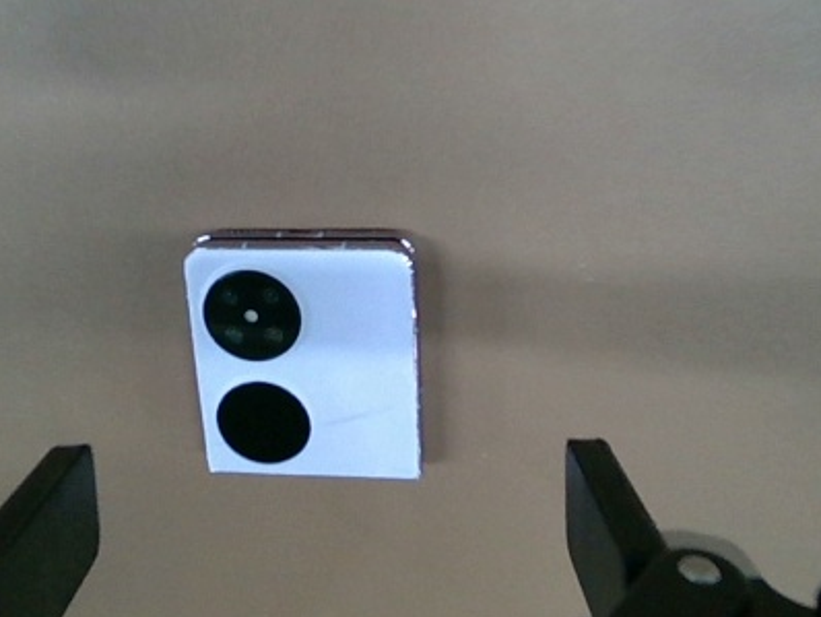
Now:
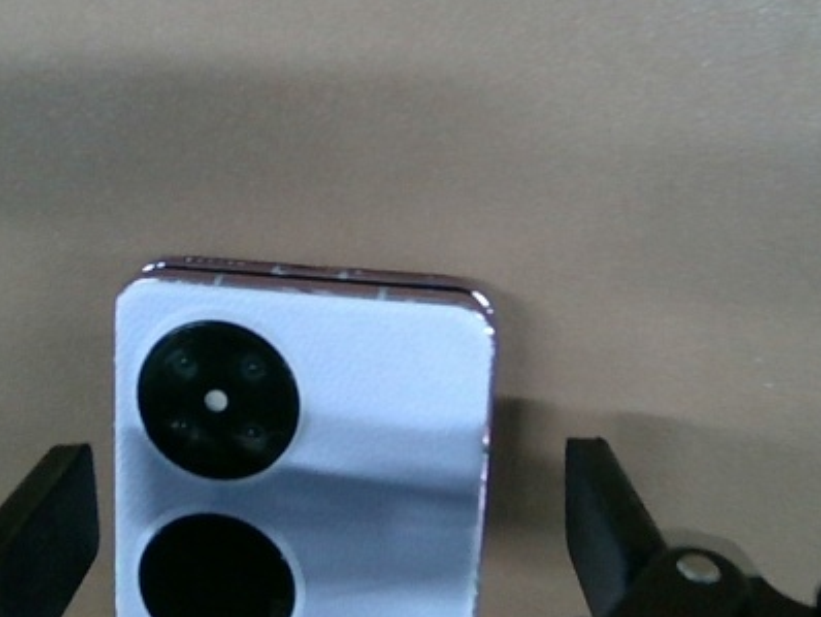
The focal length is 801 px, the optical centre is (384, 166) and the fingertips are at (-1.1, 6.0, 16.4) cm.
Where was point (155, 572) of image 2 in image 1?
[226, 419]
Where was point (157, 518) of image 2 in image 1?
[225, 386]
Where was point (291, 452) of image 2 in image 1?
[298, 345]
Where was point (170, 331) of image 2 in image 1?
[219, 277]
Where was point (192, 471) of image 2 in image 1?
[242, 357]
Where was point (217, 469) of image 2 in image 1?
[256, 355]
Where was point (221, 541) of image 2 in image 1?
[262, 397]
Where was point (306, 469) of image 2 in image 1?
[307, 353]
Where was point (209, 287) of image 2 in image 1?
[239, 250]
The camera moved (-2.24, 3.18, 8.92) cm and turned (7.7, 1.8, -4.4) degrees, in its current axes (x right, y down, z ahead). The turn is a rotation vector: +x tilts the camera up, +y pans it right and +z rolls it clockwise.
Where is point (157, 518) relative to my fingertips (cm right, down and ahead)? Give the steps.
Same point in image 1: (225, 386)
Lens distortion: small
Without the rotation = (225, 386) rotated by (-7.7, -1.8, 4.4) degrees = (169, 494)
Shift in y = 494 - 518 = -24 px
Pixels from centre = 494 - 166 = 328 px
Depth = (focal length × move down - pixels from centre × move ahead) / shift = (801 × 3.18 - 328 × 8.92) / (-24) = (2547.18 - 2925.76) / (-24) = -378.58 / (-24) = 15.8 cm
Right of the camera = (x - centre x) × depth / focal length = (157 - 384) × 15.8 / 801 = -4.5 cm
Down from the camera = (y - centre y) × depth / focal length = (518 - 166) × 15.8 / 801 = 6.9 cm
From the fingertips = (right, down, depth) - fingertips = (-4.5, 6.9, 15.8) - (-1.1, 6.0, 16.4) = (-3.4, 0.9, -0.6) cm
Is that point where the fingertips would close? maybe
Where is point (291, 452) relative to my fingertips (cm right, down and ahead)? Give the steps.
Same point in image 1: (298, 345)
Lens distortion: small
Without the rotation = (298, 345) rotated by (-7.7, -1.8, 4.4) degrees = (250, 455)
Shift in x = 250 - 291 = -41 px
Pixels from centre = 250 - 384 = -134 px
Depth = (focal length × move right - pixels from centre × move ahead) / shift = (801 × (-2.24) - (-134) × 8.92) / (-41) = (-1794.24 - (-1195.28)) / (-41) = -598.96 / (-41) = 14.6 cm
Right of the camera = (x - centre x) × depth / focal length = (291 - 384) × 14.6 / 801 = -1.7 cm
Down from the camera = (y - centre y) × depth / focal length = (452 - 166) × 14.6 / 801 = 5.2 cm
From the fingertips = (right, down, depth) - fingertips = (-1.7, 5.2, 14.6) - (-1.1, 6.0, 16.4) = (-0.6, -0.8, -1.8) cm
Is that point where the fingertips would close? maybe
